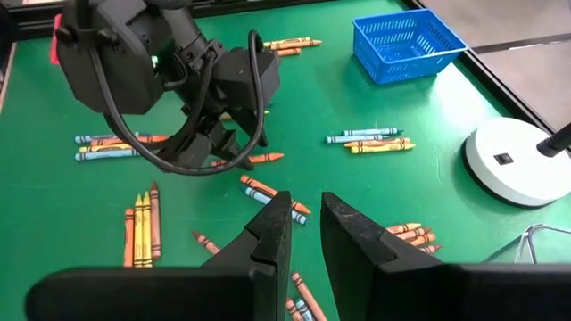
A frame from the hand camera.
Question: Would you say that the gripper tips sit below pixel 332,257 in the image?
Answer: no

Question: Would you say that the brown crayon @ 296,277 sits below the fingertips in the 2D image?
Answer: yes

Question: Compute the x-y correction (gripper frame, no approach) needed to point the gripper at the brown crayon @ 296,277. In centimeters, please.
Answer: right by 0.3 cm / down by 16.2 cm

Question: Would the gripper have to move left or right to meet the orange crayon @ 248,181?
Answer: left

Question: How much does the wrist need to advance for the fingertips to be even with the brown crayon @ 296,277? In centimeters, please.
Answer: about 13.8 cm

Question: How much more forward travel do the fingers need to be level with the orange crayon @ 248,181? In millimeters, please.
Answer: about 224 mm

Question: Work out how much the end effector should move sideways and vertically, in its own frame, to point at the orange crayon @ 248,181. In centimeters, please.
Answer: left by 5.3 cm / down by 9.5 cm

